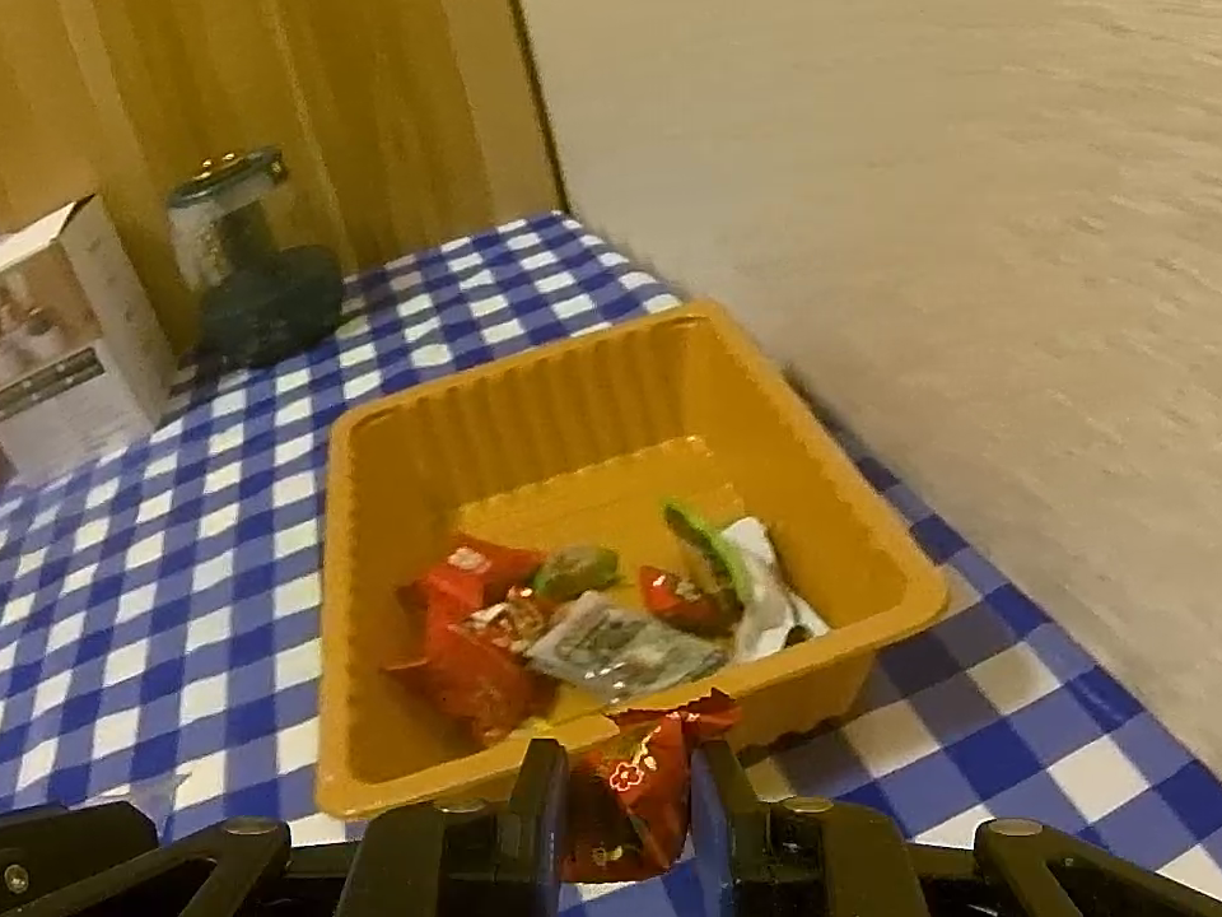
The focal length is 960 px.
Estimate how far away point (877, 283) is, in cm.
40.2
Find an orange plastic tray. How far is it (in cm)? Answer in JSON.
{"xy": [563, 443], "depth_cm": 50.1}
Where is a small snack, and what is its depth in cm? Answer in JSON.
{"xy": [577, 569], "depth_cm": 41.8}
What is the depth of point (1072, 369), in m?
0.30
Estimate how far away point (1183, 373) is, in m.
0.24
